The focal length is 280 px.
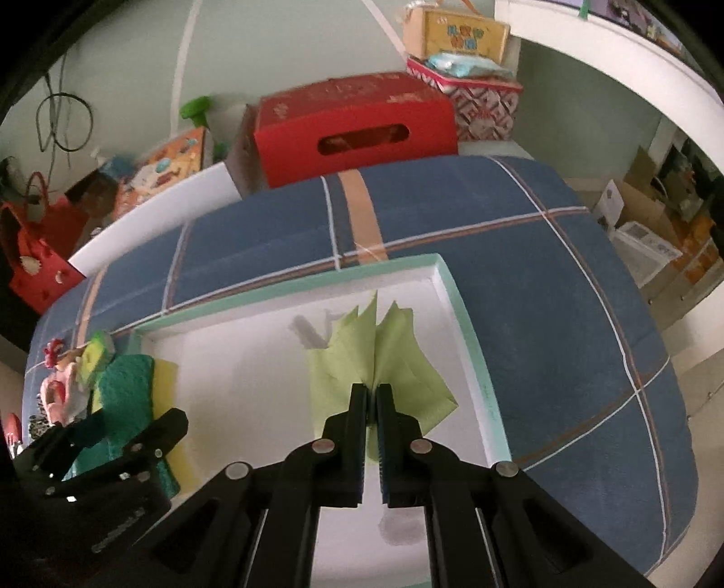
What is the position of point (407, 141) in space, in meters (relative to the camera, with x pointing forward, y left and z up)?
(0.395, -0.067, 0.296)

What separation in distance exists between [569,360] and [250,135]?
634mm

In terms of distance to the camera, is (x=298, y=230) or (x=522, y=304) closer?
(x=522, y=304)

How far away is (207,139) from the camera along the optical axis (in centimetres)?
38.2

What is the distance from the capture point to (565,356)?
189 millimetres

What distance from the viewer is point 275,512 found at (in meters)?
0.050

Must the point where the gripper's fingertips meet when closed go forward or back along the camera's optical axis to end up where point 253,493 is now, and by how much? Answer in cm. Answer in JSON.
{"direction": "back", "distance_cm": 6.8}

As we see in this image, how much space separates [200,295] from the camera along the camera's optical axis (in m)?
0.254

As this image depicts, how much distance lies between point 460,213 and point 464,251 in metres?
0.054

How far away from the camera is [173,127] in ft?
1.402

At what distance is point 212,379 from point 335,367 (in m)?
0.132

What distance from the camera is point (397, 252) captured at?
25.2 cm

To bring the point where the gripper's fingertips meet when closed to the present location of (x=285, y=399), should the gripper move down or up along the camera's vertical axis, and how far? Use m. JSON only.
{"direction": "down", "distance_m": 0.024}

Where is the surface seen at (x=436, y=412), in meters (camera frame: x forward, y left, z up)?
(0.133, -0.036, -0.048)

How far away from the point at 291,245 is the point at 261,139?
0.233 m

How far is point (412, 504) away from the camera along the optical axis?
0.219ft

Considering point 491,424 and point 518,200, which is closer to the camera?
point 491,424

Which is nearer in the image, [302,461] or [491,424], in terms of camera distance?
[302,461]

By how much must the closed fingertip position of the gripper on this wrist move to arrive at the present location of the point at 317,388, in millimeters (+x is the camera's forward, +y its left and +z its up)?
(25, 29, -3)

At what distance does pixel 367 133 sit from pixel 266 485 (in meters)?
0.467

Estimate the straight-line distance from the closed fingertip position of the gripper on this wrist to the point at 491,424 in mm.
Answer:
89

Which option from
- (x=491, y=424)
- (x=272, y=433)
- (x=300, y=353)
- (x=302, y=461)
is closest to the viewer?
(x=302, y=461)

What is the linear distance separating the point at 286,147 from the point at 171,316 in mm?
309

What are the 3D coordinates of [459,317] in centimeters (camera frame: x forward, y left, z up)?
(19.0, -6.6, 0.1)

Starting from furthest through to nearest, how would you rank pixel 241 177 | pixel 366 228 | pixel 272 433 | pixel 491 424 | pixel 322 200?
pixel 241 177 > pixel 322 200 > pixel 366 228 > pixel 272 433 > pixel 491 424

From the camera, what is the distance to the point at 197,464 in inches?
6.86

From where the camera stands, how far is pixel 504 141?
19.09 inches
